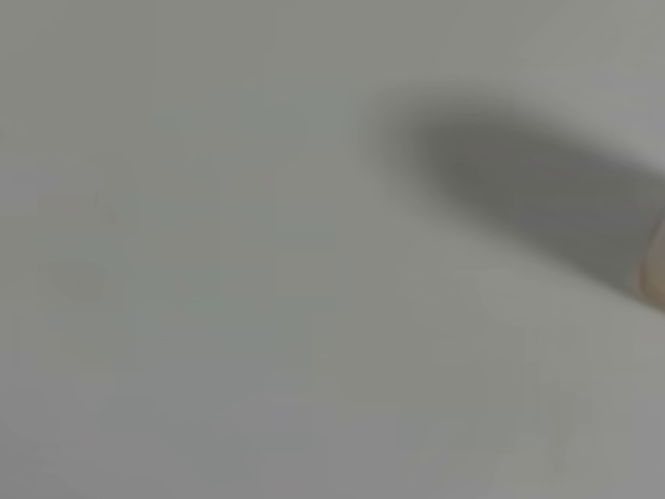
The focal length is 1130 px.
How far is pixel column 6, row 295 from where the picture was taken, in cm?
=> It's 38.5 centimetres away.
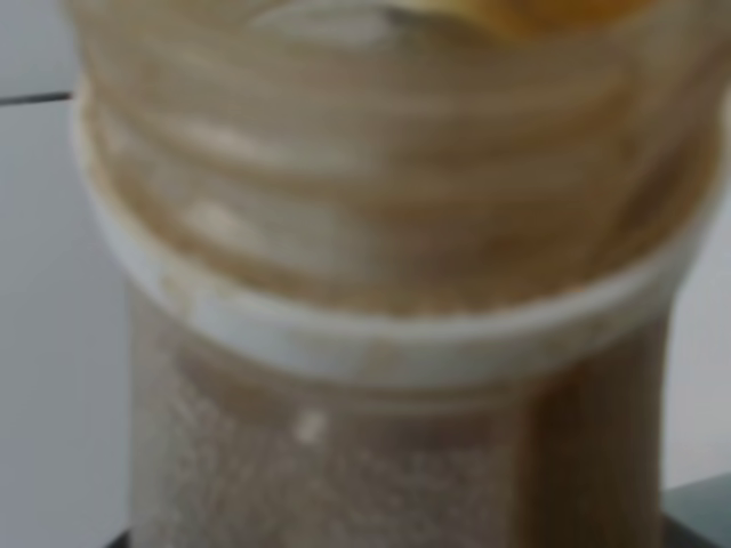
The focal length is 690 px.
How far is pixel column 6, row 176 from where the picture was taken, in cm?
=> It's 30.6 centimetres away.
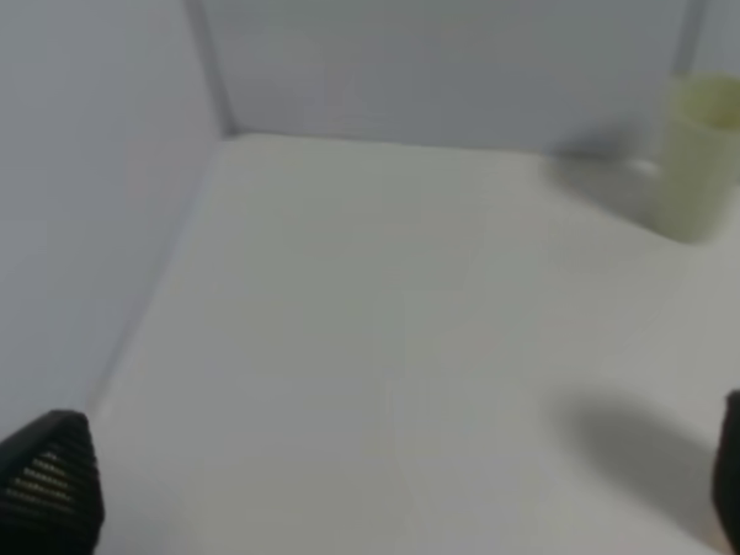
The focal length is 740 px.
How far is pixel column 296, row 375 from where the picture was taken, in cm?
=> It's 49.7 centimetres away.
